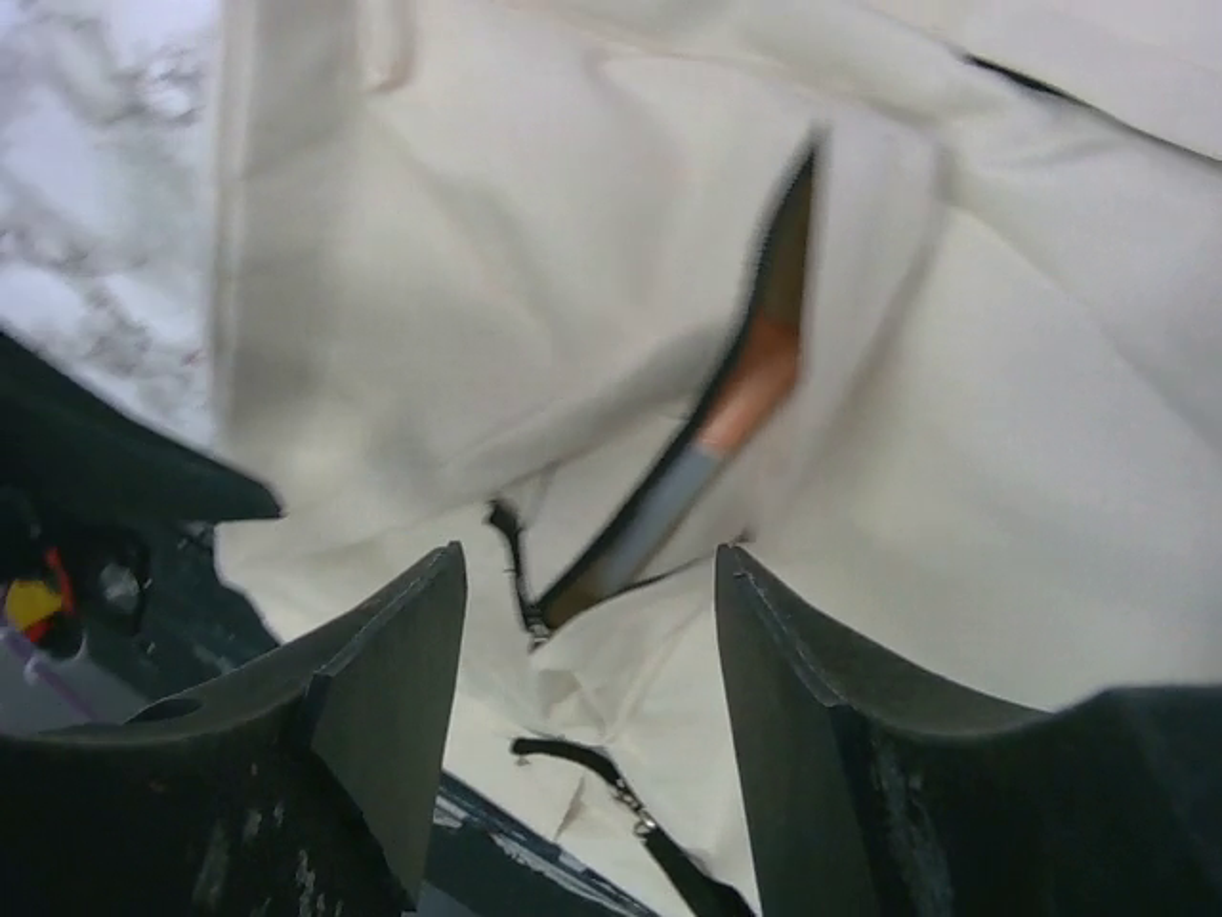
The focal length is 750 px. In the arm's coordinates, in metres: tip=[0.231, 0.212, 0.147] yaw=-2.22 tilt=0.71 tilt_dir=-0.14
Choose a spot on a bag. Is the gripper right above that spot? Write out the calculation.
Bag: pixel (499, 211)
Going straight down, the gripper lands at: (724, 447)
Gap right in the image ≈ -0.074 m
Gap up in the image ≈ 0.074 m
Image right, in the arm's axes = (cos(yaw), sin(yaw)) = (cos(-2.22), sin(-2.22)) = (-0.605, -0.797)
Image up, in the arm's axes = (-sin(yaw), cos(yaw)) = (0.797, -0.605)
Move = gap right × image right + gap up × image up = -0.074 × (-0.605, -0.797) + 0.074 × (0.797, -0.605) = (0.104, 0.014) m
Goal = tip + move = (0.231, 0.212) + (0.104, 0.014) = (0.335, 0.226) m
Distance to move = √(0.104² + 0.014²) = 0.105 m
Lined up (within 0.02 m)? 0.105 ≥ 0.02, so no
